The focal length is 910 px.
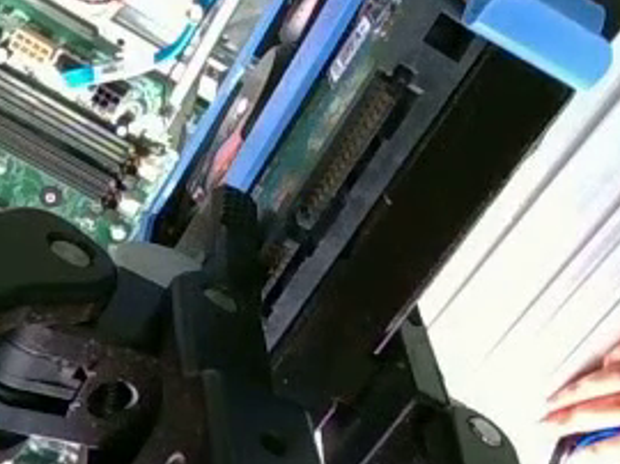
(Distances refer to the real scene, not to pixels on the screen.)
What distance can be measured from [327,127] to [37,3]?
325 mm

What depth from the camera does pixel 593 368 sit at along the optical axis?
537 millimetres

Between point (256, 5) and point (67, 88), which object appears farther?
point (67, 88)

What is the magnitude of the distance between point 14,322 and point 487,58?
0.07 metres

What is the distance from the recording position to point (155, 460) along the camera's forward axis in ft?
0.32

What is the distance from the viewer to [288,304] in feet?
0.45

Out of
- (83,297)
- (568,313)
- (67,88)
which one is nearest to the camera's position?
(83,297)

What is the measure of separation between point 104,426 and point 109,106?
1.124 ft

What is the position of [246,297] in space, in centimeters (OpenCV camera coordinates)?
(-0.9, 0.9, 12.2)

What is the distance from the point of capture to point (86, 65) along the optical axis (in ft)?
1.29

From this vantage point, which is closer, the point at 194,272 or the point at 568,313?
the point at 194,272

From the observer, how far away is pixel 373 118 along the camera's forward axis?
139 millimetres

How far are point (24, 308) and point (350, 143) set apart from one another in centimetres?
6.2

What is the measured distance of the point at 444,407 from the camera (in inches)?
5.19

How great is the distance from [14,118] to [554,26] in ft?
1.20

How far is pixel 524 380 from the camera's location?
0.54 meters

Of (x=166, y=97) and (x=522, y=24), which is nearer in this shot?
(x=522, y=24)

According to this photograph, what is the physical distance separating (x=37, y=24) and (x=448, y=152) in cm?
34.4

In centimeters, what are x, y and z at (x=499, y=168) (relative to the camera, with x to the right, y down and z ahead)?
(2.6, -0.8, 13.1)

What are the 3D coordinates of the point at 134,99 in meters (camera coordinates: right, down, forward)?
(-0.085, -0.063, 0.445)

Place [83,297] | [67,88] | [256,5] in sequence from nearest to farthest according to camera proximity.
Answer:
[83,297], [256,5], [67,88]

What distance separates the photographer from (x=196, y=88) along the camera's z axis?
325 mm

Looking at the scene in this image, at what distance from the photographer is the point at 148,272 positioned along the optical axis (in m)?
0.12
